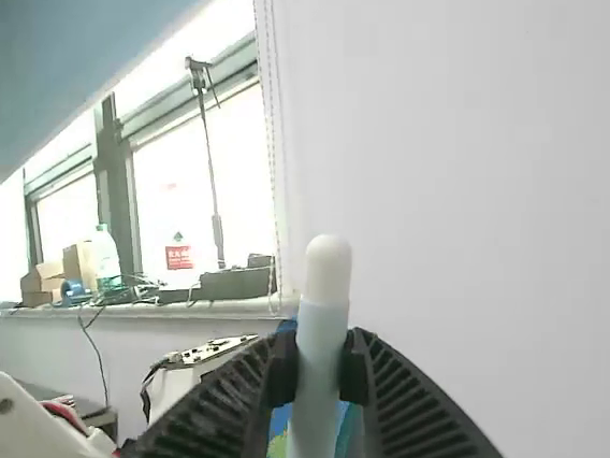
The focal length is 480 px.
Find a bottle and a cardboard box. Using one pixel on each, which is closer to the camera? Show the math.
Bottle: pixel (105, 257), depth ≈ 148.2 cm
Cardboard box: pixel (46, 275), depth ≈ 169.3 cm
Comparison: 148.2 < 169.3
Closer to the camera: bottle
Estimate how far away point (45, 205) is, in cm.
202.2
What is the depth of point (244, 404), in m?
0.096
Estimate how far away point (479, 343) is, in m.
0.560
